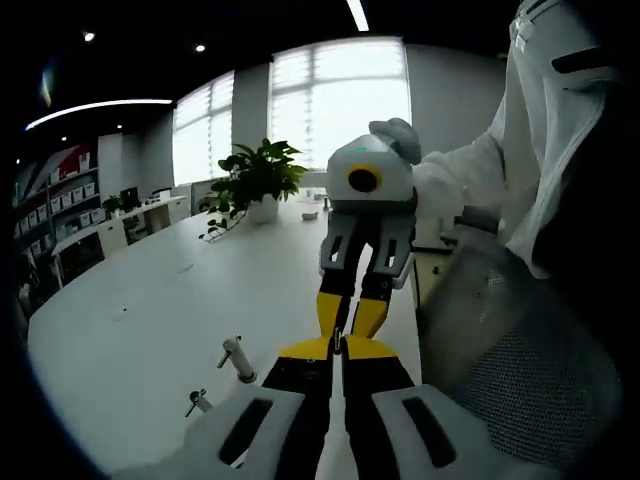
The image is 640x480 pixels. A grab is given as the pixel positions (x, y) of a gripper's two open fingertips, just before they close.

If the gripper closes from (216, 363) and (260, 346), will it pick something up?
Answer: Yes

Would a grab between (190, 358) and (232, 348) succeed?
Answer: No

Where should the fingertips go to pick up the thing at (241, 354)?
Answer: [[204, 378], [263, 345]]

